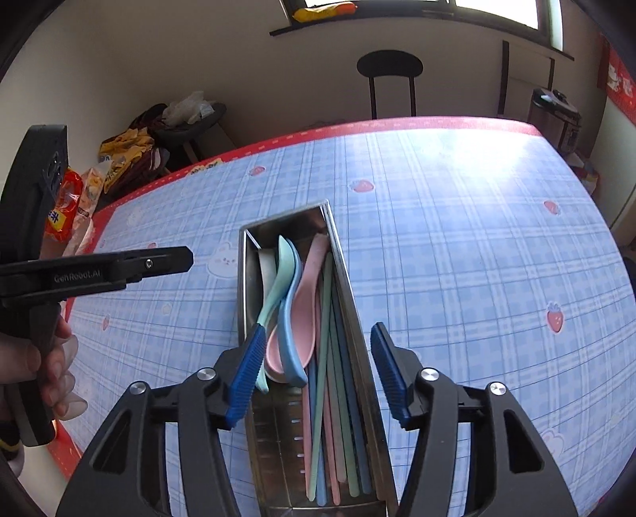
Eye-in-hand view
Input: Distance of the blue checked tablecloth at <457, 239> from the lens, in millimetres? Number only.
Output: 224
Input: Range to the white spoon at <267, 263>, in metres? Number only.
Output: 0.244
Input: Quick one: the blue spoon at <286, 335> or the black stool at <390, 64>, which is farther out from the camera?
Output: black stool
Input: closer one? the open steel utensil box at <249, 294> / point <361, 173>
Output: open steel utensil box at <249, 294>
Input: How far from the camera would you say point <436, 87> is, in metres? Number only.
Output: 0.814
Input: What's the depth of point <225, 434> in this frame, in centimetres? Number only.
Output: 17.9
